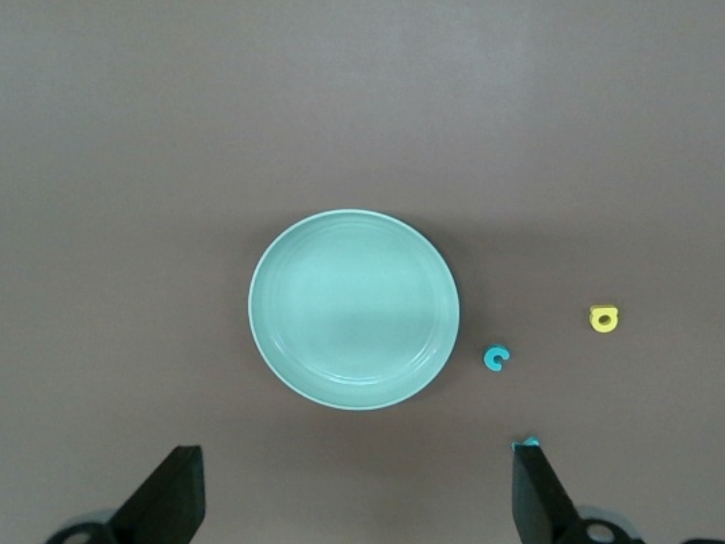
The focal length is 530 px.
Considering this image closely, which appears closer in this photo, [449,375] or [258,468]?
[449,375]

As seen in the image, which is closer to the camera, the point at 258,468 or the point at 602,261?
the point at 602,261

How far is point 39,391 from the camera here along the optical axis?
583 mm

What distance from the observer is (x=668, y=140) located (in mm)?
444

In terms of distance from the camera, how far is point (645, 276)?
18.83 inches

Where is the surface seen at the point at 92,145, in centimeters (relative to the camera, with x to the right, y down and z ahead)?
(-25.3, -11.9, 50.4)

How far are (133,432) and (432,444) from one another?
0.323 metres

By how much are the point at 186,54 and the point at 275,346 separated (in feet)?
0.923

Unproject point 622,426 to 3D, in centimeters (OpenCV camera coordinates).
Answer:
(26.5, 15.7, 52.1)

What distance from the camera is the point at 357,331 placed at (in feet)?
1.709

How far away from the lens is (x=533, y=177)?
0.466 m

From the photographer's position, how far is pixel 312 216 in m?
0.469

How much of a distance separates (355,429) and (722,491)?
38.9cm

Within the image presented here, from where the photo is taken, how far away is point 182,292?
1.752 ft

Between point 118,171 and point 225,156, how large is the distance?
10.6 cm

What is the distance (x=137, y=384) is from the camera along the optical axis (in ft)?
1.862

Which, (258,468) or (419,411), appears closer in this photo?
(419,411)

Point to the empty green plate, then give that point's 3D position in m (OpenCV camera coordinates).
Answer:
[354,308], at (-0.007, 0.035, 0.515)
